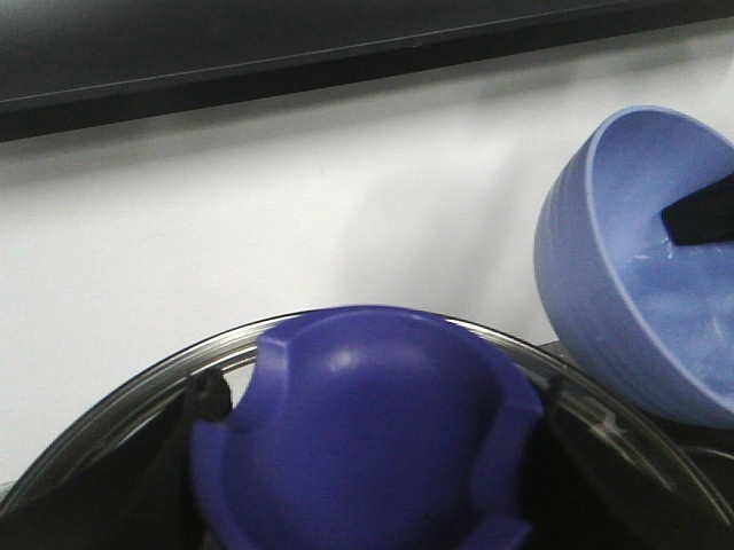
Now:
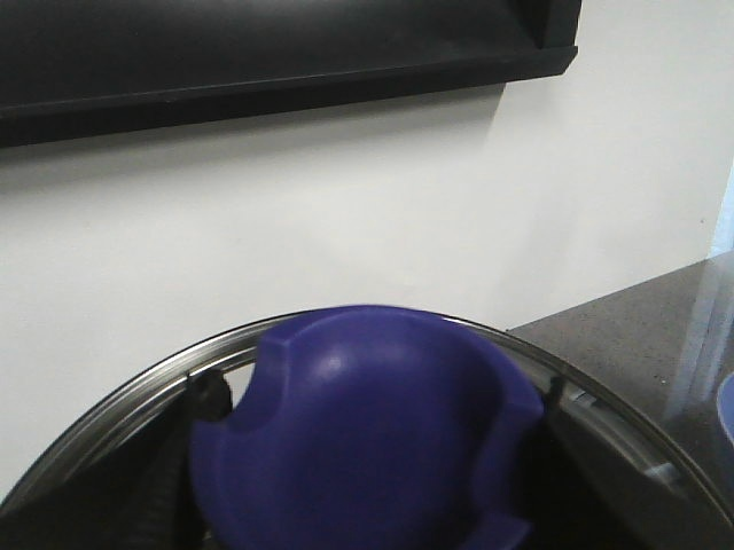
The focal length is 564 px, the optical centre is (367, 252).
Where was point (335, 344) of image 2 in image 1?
moved
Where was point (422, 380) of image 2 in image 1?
moved
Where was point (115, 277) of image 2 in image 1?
[343, 221]
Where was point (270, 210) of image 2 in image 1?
[485, 159]
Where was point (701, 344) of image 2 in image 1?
out of view
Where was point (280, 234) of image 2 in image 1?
[492, 183]
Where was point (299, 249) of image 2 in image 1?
[510, 199]
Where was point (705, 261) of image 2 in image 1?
out of view
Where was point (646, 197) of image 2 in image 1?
out of view
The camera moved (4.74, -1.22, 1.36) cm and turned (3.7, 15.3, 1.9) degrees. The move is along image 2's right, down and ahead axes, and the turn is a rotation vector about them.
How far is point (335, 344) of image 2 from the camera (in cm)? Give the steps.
Same point in image 1: it moved, so can't triangulate
Depth ≈ 11.5 cm
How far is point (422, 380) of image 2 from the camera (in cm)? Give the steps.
Same point in image 1: it moved, so can't triangulate
Depth ≈ 11.4 cm
